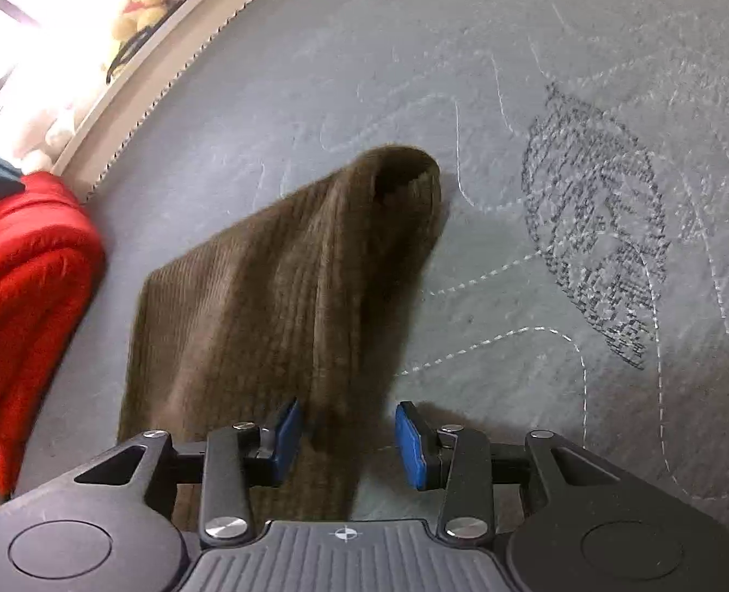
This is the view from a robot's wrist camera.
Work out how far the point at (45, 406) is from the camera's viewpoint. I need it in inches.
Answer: 21.0 in
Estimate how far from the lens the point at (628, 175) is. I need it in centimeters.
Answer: 15.9 cm
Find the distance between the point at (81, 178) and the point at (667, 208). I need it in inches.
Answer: 49.4 in
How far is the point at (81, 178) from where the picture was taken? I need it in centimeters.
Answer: 92.0 cm
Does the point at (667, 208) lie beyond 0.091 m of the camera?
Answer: yep
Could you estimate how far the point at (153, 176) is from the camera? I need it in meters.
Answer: 0.601 m
